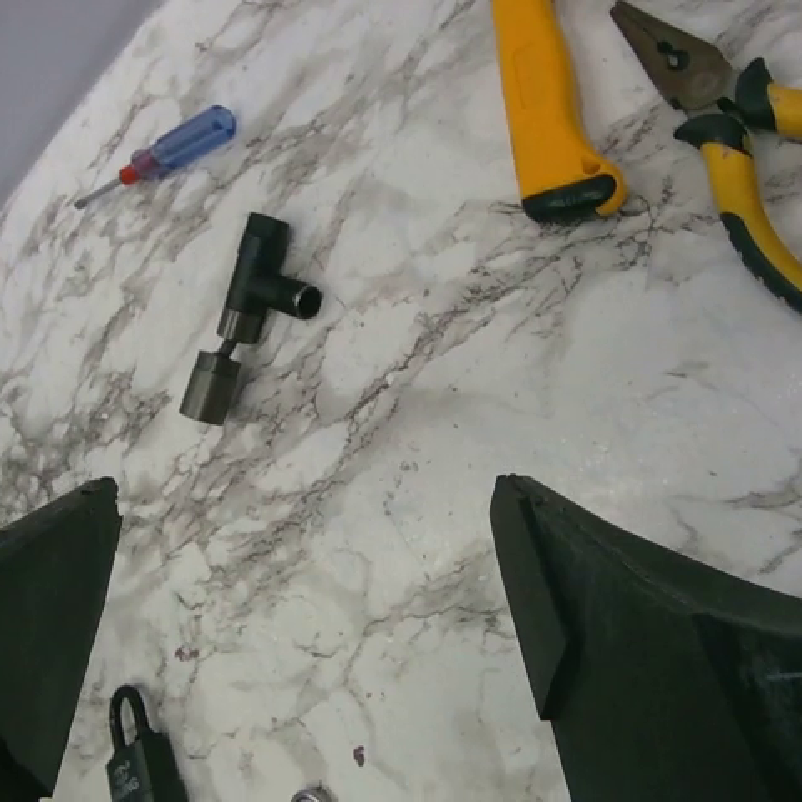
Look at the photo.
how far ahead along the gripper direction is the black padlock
The black padlock lies ahead of the gripper tips, along the gripper axis, by 0.6 centimetres.
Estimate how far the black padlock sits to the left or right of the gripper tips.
The side-to-side move that centers the gripper on the black padlock is 11.3 centimetres left.
